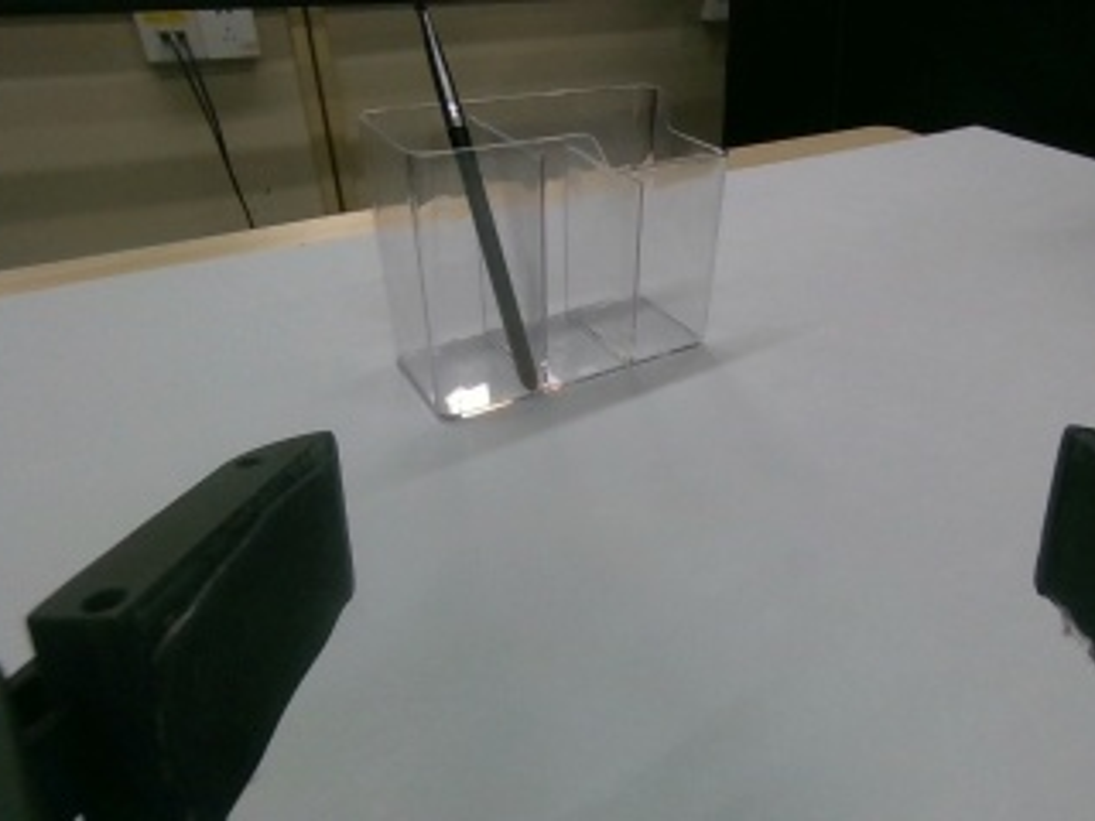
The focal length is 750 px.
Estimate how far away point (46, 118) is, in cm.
112.5
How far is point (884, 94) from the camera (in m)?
1.373
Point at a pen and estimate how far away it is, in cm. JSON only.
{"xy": [456, 121], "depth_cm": 27.0}
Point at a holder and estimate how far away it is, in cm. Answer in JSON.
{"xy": [600, 179], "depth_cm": 26.0}
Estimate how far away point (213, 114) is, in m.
1.254
